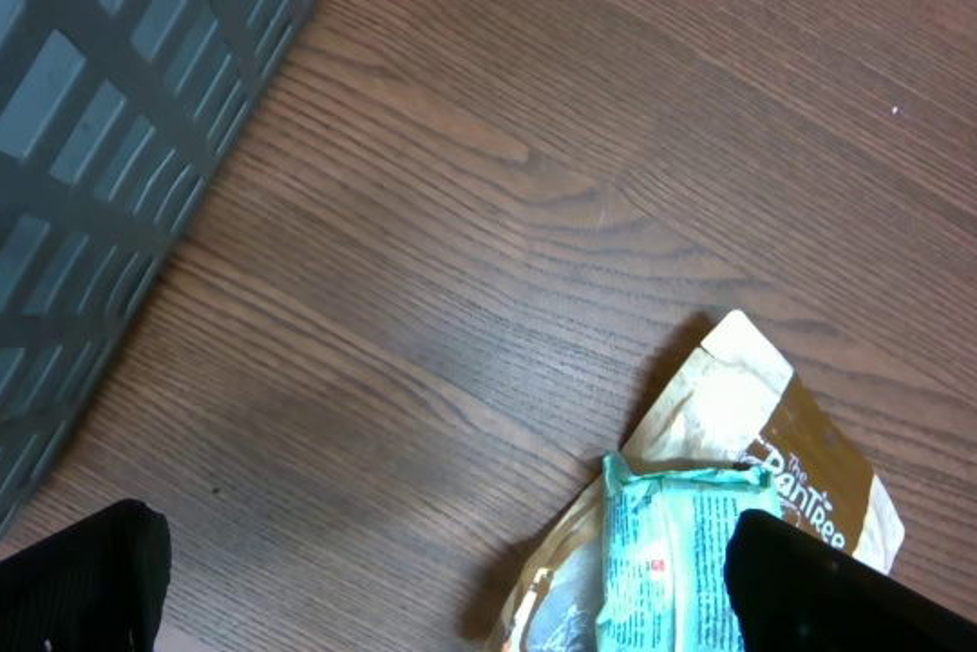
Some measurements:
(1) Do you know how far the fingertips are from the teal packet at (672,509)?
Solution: 0.189 m
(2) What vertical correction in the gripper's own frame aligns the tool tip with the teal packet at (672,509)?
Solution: 0.108 m down
